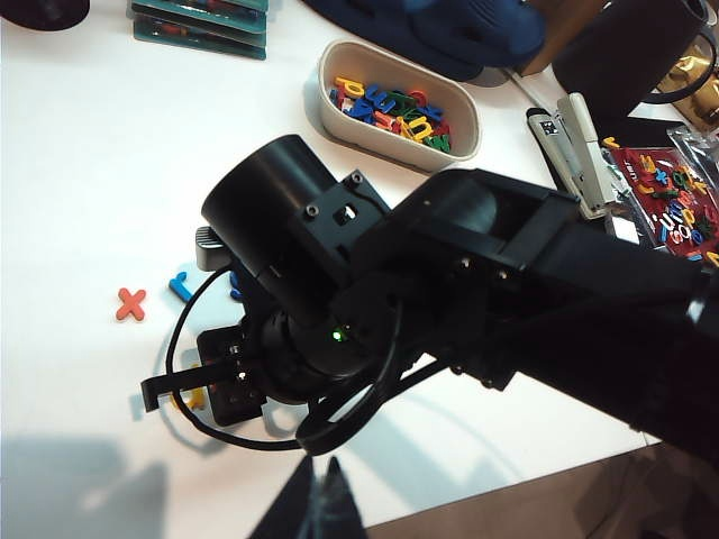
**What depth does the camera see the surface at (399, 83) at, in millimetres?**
584 mm

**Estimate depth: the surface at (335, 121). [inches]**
20.2 in

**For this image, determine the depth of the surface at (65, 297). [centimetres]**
37.8 cm

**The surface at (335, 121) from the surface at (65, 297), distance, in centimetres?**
28.8 cm

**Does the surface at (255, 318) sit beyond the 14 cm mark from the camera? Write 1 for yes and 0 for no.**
1

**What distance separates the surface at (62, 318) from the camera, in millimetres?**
370 mm

